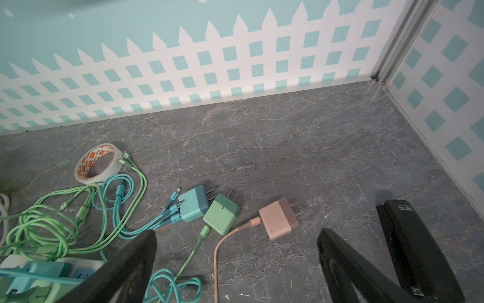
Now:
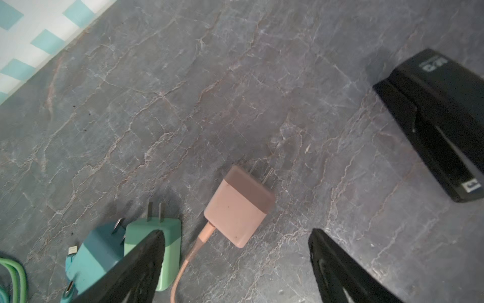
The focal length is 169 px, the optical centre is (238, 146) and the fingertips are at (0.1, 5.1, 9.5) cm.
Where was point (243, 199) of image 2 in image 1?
[283, 214]
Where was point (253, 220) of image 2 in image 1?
[284, 228]
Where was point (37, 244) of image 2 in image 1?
[161, 177]
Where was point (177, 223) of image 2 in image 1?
[239, 210]
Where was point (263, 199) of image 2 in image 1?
[293, 223]
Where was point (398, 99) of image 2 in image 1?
[386, 219]
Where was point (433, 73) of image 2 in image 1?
[402, 212]
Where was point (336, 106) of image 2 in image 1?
[351, 204]
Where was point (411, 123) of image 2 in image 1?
[389, 234]
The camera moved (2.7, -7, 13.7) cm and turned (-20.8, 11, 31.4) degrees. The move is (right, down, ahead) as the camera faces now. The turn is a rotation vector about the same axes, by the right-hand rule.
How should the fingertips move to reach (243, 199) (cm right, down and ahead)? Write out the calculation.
In image 1: (283, 214)
Lens distortion: small
Corrected for the turn = (283, 214) rotated by (20.8, -11, -31.4) degrees = (260, 129)
Parallax in y = 129 - 199 = -70 px
Pixels from centre = 129 - 146 = -17 px
Depth = (focal length * move down - pixels from centre * move ahead) / parallax = (169 * (-7) - (-17) * 13.7) / (-70) = (-1183 - (-232.9)) / (-70) = -950.1 / (-70) = 13.6 cm
Right of the camera ≈ 0.4 cm
Down from the camera ≈ 3.9 cm
Offset = (right, down, depth) - fingertips = (0.4, 3.9, 13.6) - (0.1, 5.1, 9.5) = (0.3, -1.2, 4.1) cm
If I closed now, would that point be between the fingertips? no
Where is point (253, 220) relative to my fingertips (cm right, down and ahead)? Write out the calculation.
In image 1: (284, 228)
Lens distortion: small
Corrected for the turn = (284, 228) rotated by (20.8, -11, -31.4) degrees = (266, 139)
Parallax in y = 139 - 220 = -81 px
Pixels from centre = 139 - 146 = -7 px
Depth = (focal length * move down - pixels from centre * move ahead) / parallax = (169 * (-7) - (-7) * 13.7) / (-81) = (-1183 - (-95.9)) / (-81) = -1087.1 / (-81) = 13.4 cm
Right of the camera ≈ 1.2 cm
Down from the camera ≈ 5.4 cm
Offset = (right, down, depth) - fingertips = (1.2, 5.4, 13.4) - (0.1, 5.1, 9.5) = (1.1, 0.3, 3.9) cm
If I closed now, would that point be between the fingertips? no
